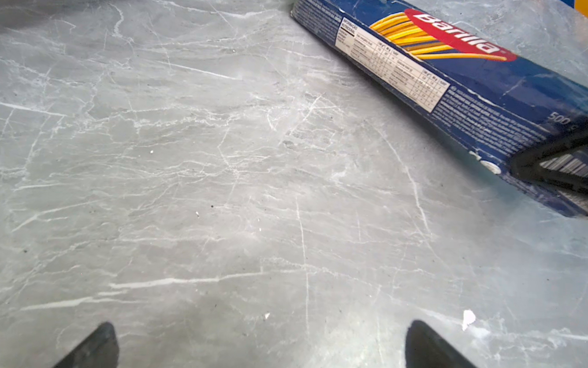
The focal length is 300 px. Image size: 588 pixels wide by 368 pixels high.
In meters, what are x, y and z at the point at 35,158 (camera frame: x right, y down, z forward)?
(-0.163, -0.015, 0.170)

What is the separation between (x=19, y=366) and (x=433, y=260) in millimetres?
239

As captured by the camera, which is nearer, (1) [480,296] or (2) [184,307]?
(2) [184,307]

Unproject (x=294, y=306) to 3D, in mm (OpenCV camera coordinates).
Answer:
(-1, 66, 176)

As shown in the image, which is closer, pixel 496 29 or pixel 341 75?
pixel 341 75

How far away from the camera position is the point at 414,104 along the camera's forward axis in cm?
24.3

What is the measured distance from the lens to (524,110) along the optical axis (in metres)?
0.204

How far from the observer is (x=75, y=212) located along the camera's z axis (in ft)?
0.536

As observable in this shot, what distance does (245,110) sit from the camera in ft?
0.742

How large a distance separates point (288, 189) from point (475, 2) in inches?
14.29

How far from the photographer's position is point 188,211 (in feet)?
0.598

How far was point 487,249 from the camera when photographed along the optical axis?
228 millimetres

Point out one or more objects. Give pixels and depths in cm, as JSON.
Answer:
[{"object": "pack", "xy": [422, 61], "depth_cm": 22.7}]

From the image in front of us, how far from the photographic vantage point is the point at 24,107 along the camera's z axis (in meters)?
0.181

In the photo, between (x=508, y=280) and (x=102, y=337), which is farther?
(x=508, y=280)

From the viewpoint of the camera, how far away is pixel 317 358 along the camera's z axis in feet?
0.552

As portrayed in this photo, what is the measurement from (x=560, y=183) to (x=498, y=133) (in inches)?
1.73

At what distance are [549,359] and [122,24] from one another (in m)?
0.379
